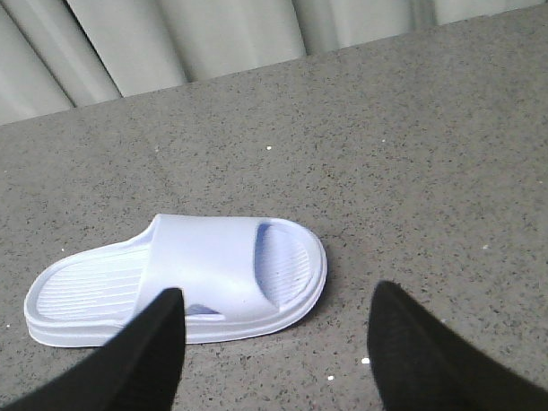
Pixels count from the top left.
### how far away is the spot at x=508, y=139 from the spot at x=240, y=390
In centimetres, please. A rough figure will do.
30 cm

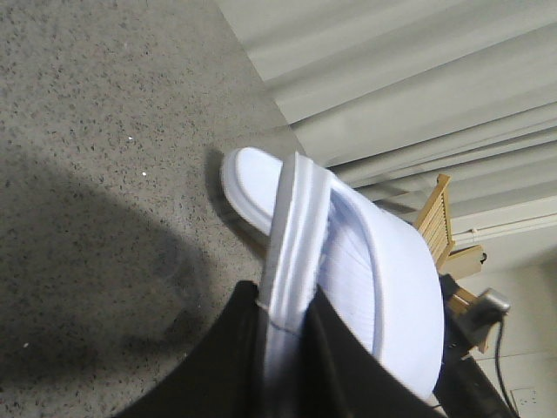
### how far away is the spot at x=462, y=132 from the spot at x=504, y=198
In centimetres, please. A rough figure will do.
39 cm

